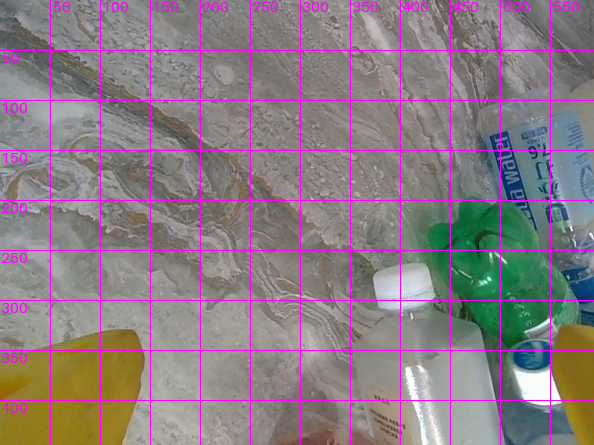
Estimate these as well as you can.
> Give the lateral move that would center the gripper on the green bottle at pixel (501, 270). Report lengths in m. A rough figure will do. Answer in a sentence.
The left-right offset of the green bottle at pixel (501, 270) with respect to the end effector is 0.09 meters to the right.
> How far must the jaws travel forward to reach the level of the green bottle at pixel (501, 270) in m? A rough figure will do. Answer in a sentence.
The approach-axis offset between the TCP and the green bottle at pixel (501, 270) is 0.12 meters.
